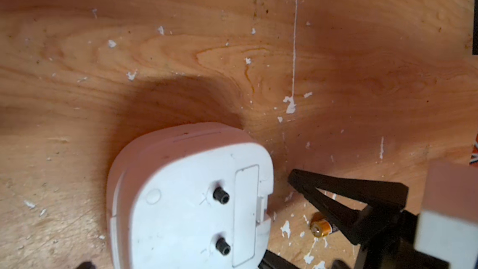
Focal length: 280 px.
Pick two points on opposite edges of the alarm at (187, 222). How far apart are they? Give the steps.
True size: about 8.7 cm
Edge pixels: (109, 232), (265, 213)
Apparent size = sqrt((265 - 109)^2 + (232 - 213)^2) = 157 px
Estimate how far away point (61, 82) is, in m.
0.130
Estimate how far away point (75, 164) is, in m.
0.140
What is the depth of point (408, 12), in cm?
29.7
